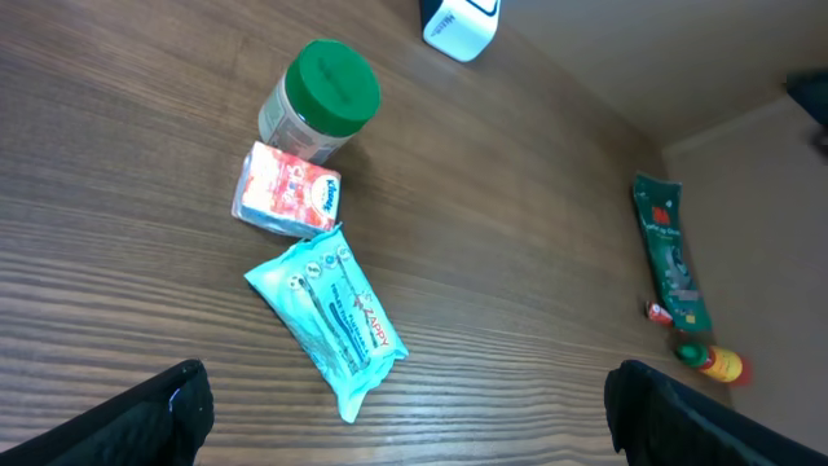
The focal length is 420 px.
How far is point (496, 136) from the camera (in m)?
0.56
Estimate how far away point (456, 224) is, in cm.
45.3
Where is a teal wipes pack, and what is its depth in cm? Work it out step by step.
Pixel: (312, 284)
Endpoints: (289, 248), (381, 381)
Size in the image = sqrt((381 - 289)^2 + (381 - 248)^2) = 162 px
Actual size: about 11.7 cm
Depth = focal length * actual size / size in the image = 420 * 11.7 / 162 = 30.3 cm
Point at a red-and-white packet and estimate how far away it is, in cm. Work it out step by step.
Pixel: (286, 201)
Endpoints: (241, 177), (335, 213)
Size in the image = sqrt((335 - 241)^2 + (213 - 177)^2) = 101 px
Actual size: about 7.1 cm
Depth = focal length * actual size / size in the image = 420 * 7.1 / 101 = 29.5 cm
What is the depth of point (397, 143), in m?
0.44
